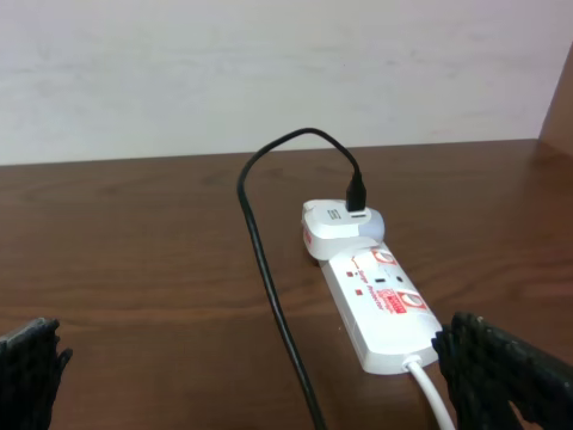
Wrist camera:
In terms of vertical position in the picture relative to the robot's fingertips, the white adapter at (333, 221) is further up.
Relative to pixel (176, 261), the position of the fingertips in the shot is lower.
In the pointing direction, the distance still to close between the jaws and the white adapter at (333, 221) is 238 millimetres.
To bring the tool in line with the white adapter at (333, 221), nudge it right.
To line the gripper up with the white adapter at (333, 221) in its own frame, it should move 80 millimetres right and 78 millimetres down.
